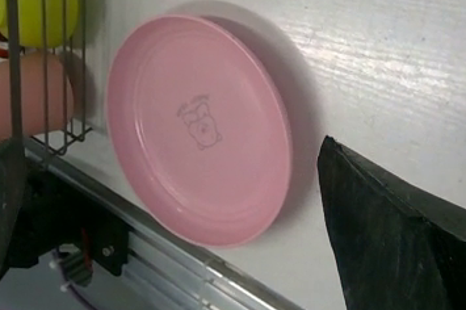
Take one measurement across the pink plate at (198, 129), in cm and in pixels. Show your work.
Real span ≈ 19.6 cm
Opposite edges: (151, 20), (249, 241)
Span in the image = sqrt((249 - 151)^2 + (241 - 20)^2) = 242 px
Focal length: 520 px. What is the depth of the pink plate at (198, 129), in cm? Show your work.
Distance from the camera = focal length * real span / span in the image = 520 * 19.6 / 242 = 42.1 cm
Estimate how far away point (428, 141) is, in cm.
32.2
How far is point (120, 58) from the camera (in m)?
0.465
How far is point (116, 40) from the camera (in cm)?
49.7
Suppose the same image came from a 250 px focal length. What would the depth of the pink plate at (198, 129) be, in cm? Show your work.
Distance from the camera = focal length * real span / span in the image = 250 * 19.6 / 242 = 20.2 cm
